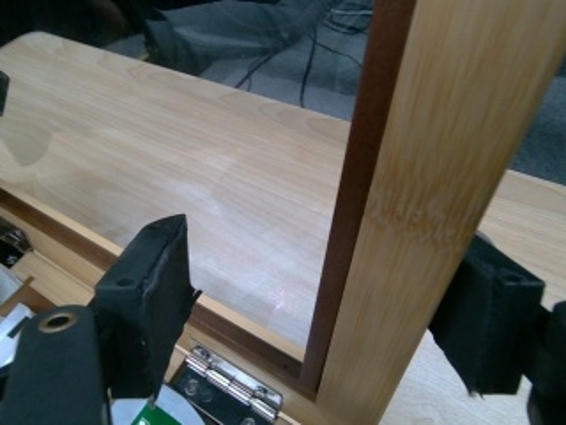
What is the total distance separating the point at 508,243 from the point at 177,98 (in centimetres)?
29.5

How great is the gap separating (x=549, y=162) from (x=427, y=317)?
1.294 metres

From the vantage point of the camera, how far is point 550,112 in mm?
1253

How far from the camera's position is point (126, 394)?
72 mm

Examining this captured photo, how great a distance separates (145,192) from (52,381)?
0.253m

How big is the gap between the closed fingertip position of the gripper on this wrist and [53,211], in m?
0.117

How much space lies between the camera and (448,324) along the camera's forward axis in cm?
8.2

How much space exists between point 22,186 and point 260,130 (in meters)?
0.202

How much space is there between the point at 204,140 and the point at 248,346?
22.9 cm

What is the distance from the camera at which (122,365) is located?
0.230ft

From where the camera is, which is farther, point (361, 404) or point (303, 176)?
point (303, 176)

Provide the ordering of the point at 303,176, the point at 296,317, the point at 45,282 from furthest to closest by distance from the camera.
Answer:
the point at 303,176 > the point at 296,317 > the point at 45,282

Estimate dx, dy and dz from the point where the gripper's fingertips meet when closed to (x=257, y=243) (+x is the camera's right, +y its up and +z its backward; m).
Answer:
(-0.021, -0.014, -0.143)

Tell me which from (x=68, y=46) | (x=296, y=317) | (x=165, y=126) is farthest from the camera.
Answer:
(x=68, y=46)

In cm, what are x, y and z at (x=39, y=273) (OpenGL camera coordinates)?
(-10.8, -2.7, -16.5)

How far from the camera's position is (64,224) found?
0.521 ft

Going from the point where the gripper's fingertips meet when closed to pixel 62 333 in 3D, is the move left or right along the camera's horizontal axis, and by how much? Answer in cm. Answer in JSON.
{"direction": "left", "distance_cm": 3.9}

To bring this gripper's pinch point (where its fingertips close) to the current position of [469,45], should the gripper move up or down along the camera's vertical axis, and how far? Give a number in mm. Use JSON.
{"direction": "up", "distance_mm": 29}

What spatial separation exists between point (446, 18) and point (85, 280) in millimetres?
159

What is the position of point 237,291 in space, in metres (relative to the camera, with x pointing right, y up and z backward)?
(-0.028, -0.048, -0.235)

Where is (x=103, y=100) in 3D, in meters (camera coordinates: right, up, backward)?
(-0.177, 0.111, -0.369)

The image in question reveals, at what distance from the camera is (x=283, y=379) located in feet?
0.387

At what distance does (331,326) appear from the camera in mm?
96

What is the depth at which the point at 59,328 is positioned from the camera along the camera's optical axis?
6.1 centimetres

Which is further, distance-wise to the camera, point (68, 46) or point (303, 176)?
point (68, 46)

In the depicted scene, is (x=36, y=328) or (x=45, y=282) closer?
(x=36, y=328)

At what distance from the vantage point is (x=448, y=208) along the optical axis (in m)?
0.066
